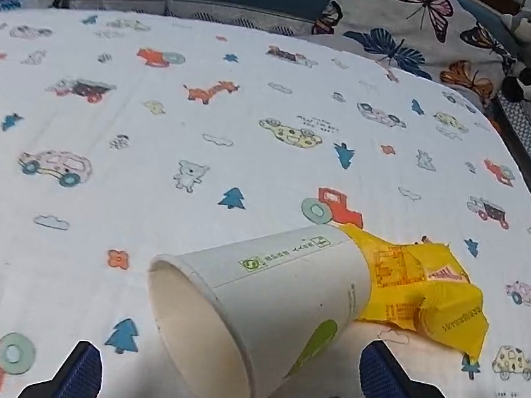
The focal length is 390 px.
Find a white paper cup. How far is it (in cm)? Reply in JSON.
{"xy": [244, 314], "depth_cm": 12.9}
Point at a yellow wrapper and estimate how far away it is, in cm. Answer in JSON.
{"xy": [420, 291], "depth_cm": 19.1}
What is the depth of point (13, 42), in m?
0.317
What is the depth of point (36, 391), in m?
0.086
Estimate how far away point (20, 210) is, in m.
0.211
